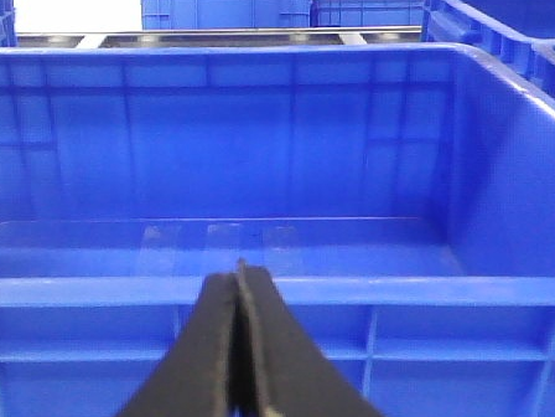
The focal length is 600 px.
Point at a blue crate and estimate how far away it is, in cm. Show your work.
Location: (206, 3)
Edge pixels: (141, 4), (310, 4)
Size in pixels = 310 - 141 = 169 px
Real size ~ 40.3 cm
Distance from the camera = focal length * real size / size in pixels = 600 * 40.3 / 169 = 143.1 cm
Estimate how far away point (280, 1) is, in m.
1.455
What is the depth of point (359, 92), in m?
0.496
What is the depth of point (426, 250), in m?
0.498
